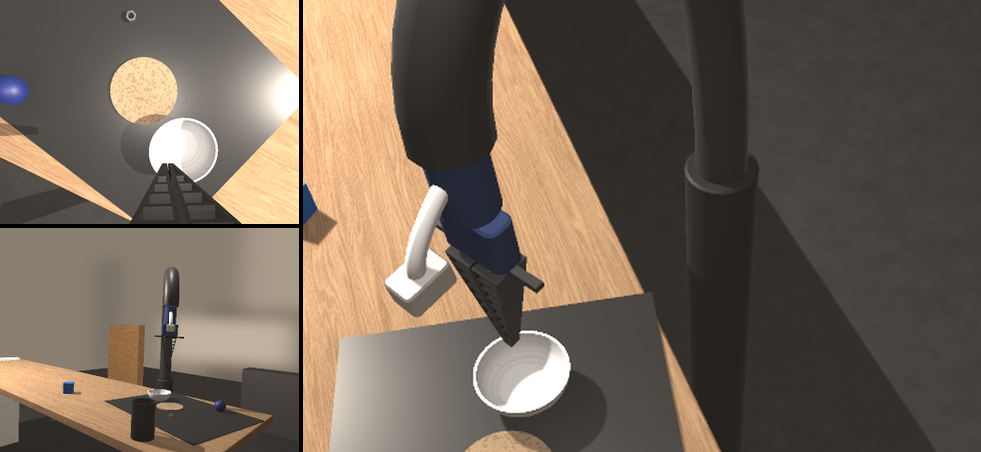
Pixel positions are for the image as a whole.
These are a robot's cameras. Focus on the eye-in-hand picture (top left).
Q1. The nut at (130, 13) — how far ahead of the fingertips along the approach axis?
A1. Around 12.5 cm

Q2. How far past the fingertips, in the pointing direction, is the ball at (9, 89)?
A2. Around 9.1 cm

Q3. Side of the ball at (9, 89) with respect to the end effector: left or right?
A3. Left

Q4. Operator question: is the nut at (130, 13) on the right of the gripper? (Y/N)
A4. N

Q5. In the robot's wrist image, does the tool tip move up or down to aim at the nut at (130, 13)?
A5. Up

